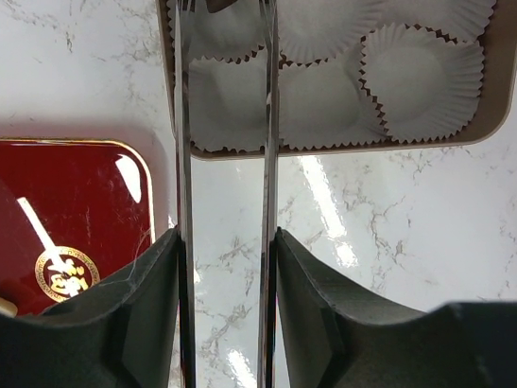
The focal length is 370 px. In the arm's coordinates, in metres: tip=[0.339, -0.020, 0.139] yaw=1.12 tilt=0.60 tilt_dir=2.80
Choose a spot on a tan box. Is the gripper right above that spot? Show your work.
Tan box: at (501, 41)
Where the gripper would land: (241, 168)
Gap right in the picture ~ 0.144 m
Gap up in the picture ~ 0.082 m
Picture right, in the arm's axes = (cos(yaw), sin(yaw)) = (cos(1.12), sin(1.12)) = (0.436, 0.900)
Picture up, in the arm's axes = (-sin(yaw), cos(yaw)) = (-0.900, 0.436)
Move = gap right * picture right + gap up * picture up = 0.144 * (0.436, 0.900) + 0.082 * (-0.900, 0.436) = (-0.011, 0.165) m
New position = tip + move = (0.339, -0.020) + (-0.011, 0.165) = (0.328, 0.145) m
Length of the move = sqrt((-0.011)**2 + 0.165**2) = 0.165 m
Lined up (within 0.02 m)? 0.165 >= 0.02, so no
